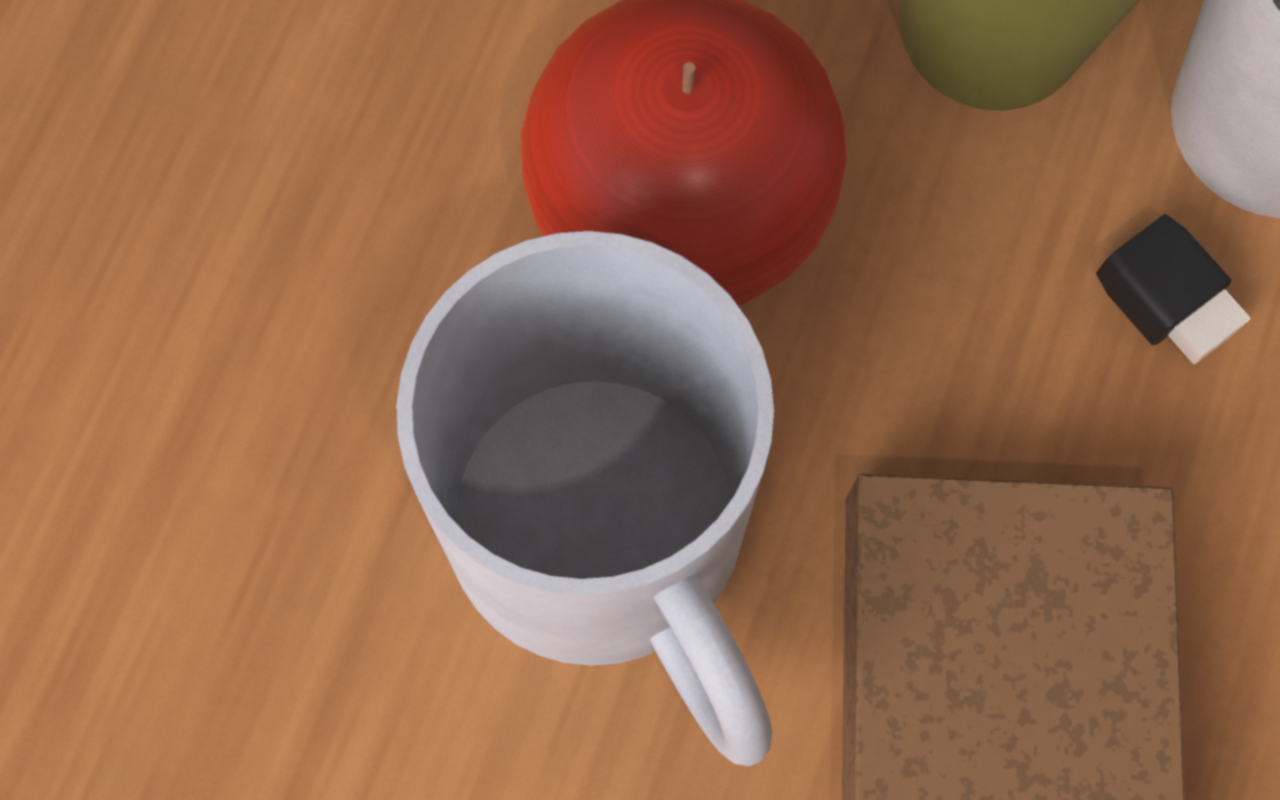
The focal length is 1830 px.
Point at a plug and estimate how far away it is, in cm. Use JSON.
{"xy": [1172, 289], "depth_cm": 44.9}
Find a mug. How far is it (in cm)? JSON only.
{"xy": [597, 459], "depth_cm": 45.0}
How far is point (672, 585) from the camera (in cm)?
35.9
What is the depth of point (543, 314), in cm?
40.0
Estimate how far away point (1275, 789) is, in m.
0.433
